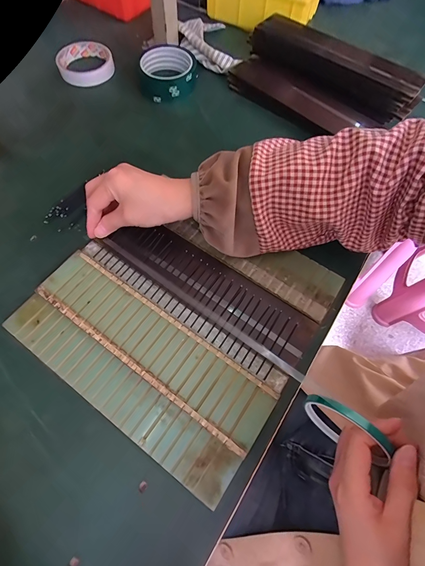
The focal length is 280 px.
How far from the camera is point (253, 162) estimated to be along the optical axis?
0.271 meters

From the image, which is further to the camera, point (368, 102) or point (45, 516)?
point (368, 102)

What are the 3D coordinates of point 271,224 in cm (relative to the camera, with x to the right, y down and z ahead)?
(6.1, -6.1, 29.4)

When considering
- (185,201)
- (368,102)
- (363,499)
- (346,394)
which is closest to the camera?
(363,499)

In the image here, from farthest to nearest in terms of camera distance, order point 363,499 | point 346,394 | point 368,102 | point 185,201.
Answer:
point 368,102
point 346,394
point 185,201
point 363,499

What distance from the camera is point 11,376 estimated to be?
27.7cm

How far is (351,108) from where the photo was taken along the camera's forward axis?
17.18 inches

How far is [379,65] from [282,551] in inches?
25.07

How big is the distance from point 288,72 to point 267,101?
0.194 ft

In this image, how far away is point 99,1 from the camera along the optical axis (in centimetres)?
52.9

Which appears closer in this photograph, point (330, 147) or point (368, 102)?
point (330, 147)

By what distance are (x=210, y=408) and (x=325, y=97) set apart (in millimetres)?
467

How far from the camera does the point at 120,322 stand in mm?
294

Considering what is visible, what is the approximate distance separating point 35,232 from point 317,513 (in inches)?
17.91

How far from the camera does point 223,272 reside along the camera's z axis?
0.320 m

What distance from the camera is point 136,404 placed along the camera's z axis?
10.49 inches

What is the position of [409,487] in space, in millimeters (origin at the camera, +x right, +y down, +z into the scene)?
(149, 155, 215)

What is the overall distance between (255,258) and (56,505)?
0.293 meters

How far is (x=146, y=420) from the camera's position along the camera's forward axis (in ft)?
0.856

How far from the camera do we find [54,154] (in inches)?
15.65

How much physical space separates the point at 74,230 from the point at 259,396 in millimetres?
284

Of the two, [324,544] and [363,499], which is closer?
[363,499]

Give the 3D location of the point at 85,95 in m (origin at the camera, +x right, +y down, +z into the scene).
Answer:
(-0.196, -0.291, 0.440)
